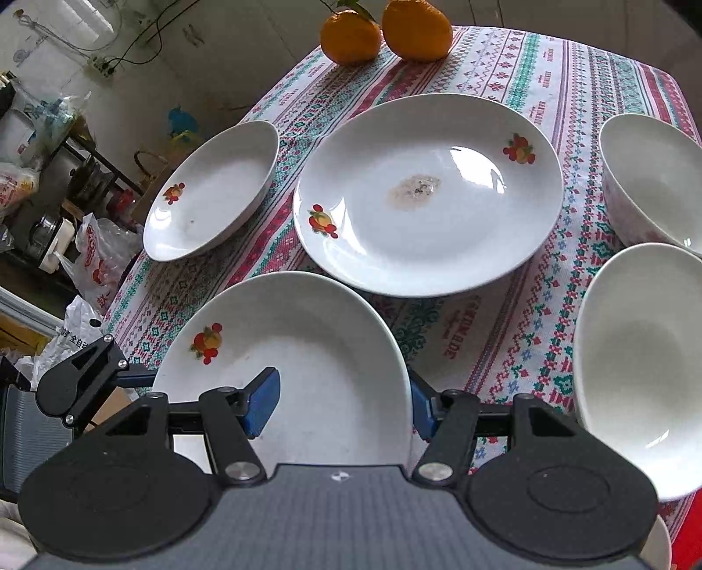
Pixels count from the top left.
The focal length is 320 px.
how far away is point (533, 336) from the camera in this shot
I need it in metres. I'd estimate 0.156 m.
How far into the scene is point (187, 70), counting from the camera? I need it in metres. I'd say 1.286 m.
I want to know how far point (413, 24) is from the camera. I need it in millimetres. It's 252 mm away.
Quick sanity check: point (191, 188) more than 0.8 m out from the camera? No
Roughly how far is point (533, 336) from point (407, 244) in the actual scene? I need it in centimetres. 10.0 cm
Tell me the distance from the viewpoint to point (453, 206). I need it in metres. I'd say 0.208 m.
